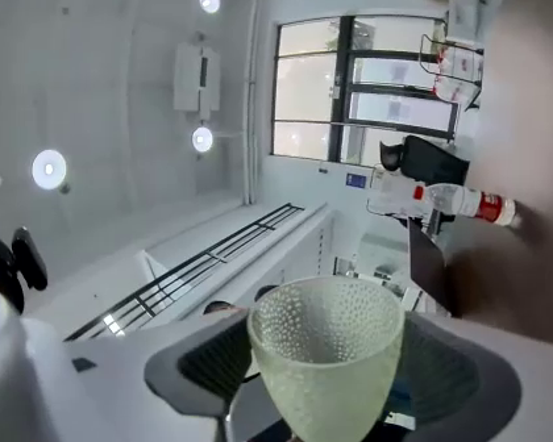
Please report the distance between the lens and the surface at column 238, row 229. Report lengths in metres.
about 4.24 m
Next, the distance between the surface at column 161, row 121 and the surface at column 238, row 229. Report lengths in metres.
about 2.72 m
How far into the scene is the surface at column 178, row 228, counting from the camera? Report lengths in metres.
about 4.24 m
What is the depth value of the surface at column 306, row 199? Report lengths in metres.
about 4.77 m
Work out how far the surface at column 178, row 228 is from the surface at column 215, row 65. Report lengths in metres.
about 3.64 m
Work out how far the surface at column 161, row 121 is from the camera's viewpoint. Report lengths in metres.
about 3.69 m
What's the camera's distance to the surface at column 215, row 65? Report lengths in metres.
about 3.82 m
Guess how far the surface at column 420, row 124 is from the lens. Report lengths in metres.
about 2.98 m
